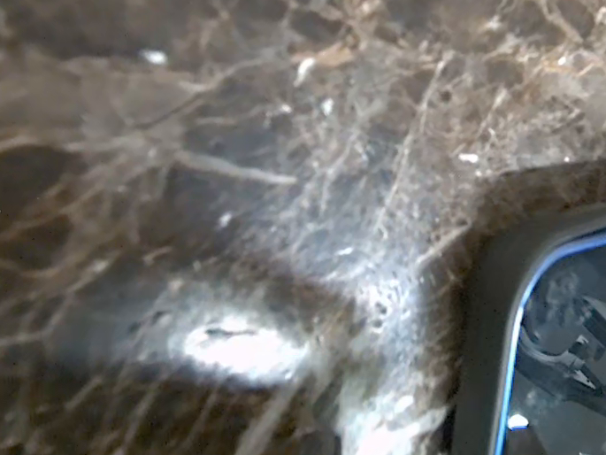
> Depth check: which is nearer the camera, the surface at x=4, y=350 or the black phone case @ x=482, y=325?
surface at x=4, y=350
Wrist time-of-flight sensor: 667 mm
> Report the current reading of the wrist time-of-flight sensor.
667 mm
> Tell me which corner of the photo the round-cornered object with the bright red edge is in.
Its bright edge is blue, not red; lower right.
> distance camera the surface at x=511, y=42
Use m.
0.103
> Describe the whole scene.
A glossy, dark brown surface with pale, branching veins fills most of the view, and bright light reflects off its lower part. On the right, a dark object with a rounded corner and a glossy, reflective face is partly in view. The picture is somewhat blurry.
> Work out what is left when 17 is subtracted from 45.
Subtracting 17 from 45 leaves 28.
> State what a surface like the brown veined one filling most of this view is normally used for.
A polished, stone-look surface like this is normally used as a countertop, tabletop or floor.
